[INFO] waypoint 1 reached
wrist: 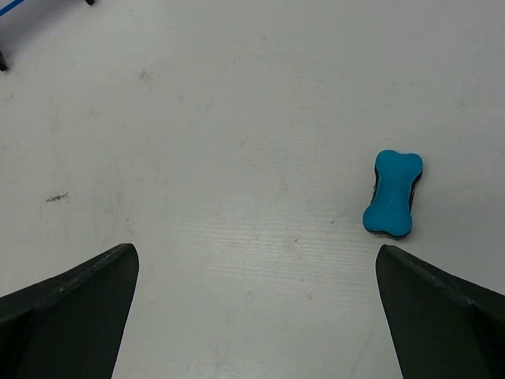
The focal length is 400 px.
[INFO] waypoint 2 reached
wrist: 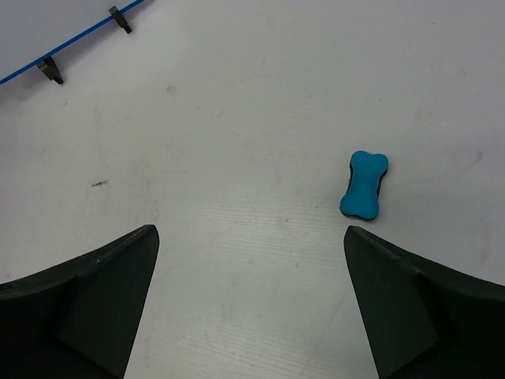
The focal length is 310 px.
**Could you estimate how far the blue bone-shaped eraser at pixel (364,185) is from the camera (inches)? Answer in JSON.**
{"result_in": 12.5}

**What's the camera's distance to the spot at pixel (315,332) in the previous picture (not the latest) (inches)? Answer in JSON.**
{"result_in": 12.8}

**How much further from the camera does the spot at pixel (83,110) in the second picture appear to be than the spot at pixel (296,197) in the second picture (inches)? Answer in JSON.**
{"result_in": 5.2}

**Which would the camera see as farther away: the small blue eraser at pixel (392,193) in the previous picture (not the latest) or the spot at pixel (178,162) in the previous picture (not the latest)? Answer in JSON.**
{"result": "spot at pixel (178,162) in the previous picture (not the latest)"}

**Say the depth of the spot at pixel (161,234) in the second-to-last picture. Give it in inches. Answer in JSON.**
{"result_in": 15.4}

